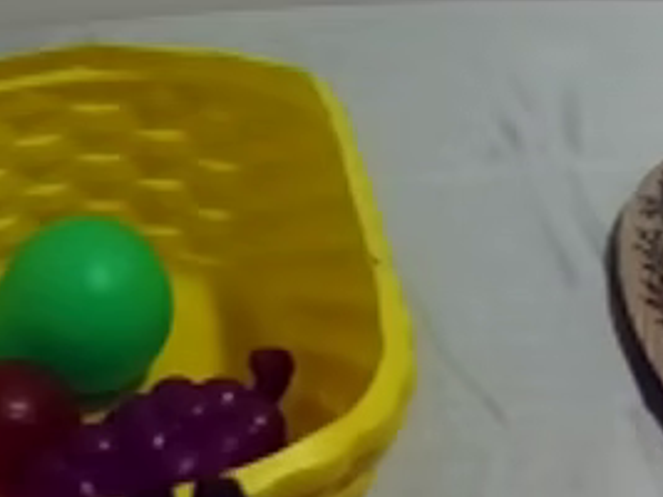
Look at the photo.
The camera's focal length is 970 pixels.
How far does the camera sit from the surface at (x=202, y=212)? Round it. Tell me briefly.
Maybe 40cm.

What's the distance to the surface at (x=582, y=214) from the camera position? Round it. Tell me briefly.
Maybe 47cm.

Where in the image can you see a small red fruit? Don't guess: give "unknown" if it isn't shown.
(x=6, y=416)

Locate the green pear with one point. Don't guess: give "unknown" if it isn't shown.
(x=70, y=299)

